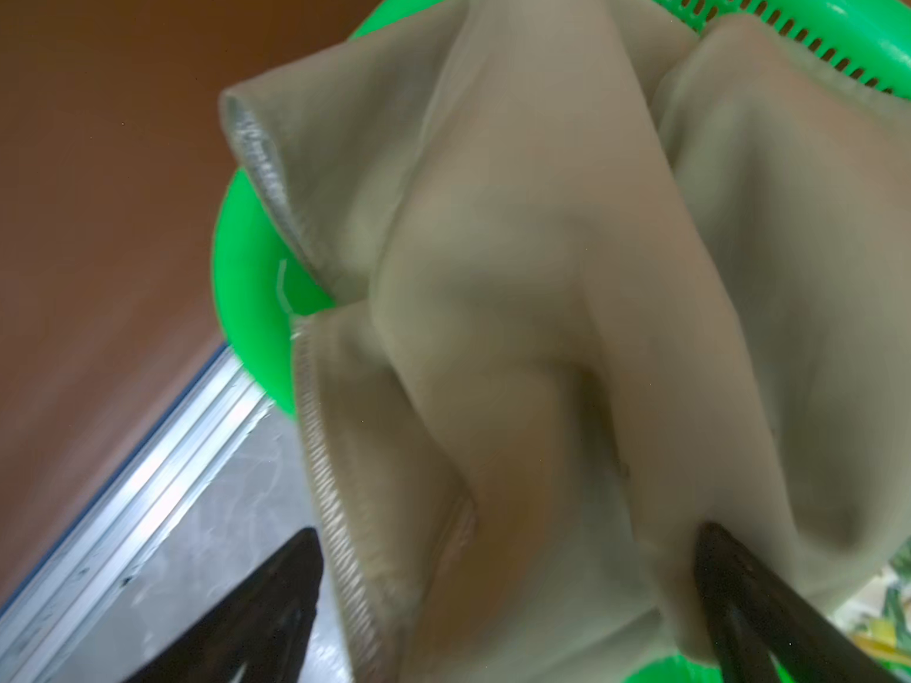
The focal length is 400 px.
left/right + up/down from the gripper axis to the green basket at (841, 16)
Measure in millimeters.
139 mm right, 122 mm up
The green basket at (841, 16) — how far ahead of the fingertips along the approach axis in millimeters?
142 mm
